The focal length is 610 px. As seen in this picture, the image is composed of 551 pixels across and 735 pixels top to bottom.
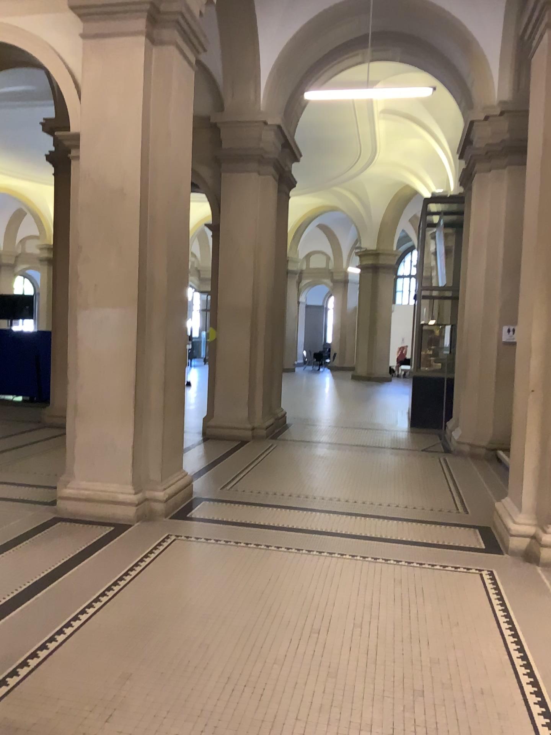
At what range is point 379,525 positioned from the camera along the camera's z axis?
16.2ft

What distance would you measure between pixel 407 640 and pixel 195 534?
6.44 ft

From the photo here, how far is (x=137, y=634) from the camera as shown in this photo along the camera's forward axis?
3.14 metres

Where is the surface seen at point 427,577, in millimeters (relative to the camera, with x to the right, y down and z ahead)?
(1017, 1444, 4055)

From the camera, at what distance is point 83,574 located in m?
3.84

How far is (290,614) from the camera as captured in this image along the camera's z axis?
11.2 feet

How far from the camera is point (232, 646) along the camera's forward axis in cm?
306

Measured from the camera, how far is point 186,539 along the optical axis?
453cm

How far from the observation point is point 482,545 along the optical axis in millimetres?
4695

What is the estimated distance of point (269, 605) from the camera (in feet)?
11.6

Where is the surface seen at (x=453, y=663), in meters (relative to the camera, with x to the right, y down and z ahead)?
(0.88, 1.48, 2.99)

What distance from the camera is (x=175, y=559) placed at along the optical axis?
4.15 meters

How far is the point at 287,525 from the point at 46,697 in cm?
255

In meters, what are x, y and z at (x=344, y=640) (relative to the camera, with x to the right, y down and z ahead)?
(0.36, 1.45, 3.16)
